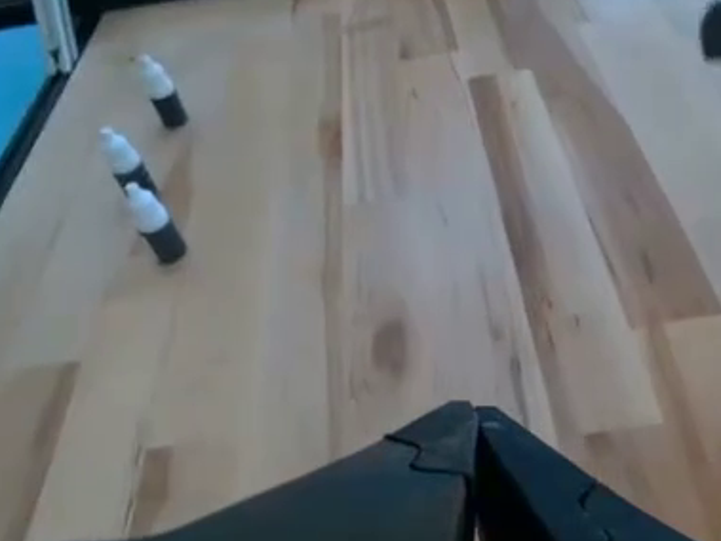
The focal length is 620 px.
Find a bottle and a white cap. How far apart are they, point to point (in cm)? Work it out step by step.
Bottle: at (162, 90), depth ≈ 41.8 cm
White cap: at (149, 214), depth ≈ 32.4 cm
Gap across the image ≈ 10.6 cm
Depth gap = 41.8 - 32.4 = 9.4 cm
Total distance = √(gap across the image² + depth gap²) = √(10.6² + 9.4²) = 14.2 cm
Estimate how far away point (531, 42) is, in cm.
44.8
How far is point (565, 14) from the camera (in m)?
0.47
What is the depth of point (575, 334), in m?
0.28
